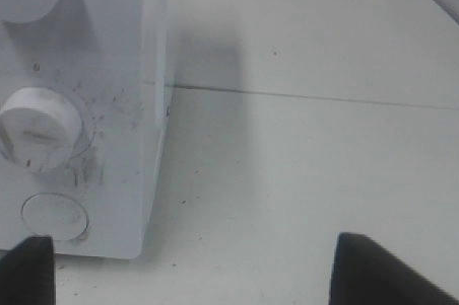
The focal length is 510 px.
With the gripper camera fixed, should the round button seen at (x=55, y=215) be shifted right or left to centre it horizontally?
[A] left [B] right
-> [B] right
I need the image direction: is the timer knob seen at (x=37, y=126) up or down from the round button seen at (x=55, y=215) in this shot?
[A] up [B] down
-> [A] up
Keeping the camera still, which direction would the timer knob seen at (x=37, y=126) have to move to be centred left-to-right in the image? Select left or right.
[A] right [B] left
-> [A] right
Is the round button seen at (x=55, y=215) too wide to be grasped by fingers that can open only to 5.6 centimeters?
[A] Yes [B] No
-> [B] No
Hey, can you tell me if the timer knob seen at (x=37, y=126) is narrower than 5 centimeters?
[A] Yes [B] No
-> [A] Yes
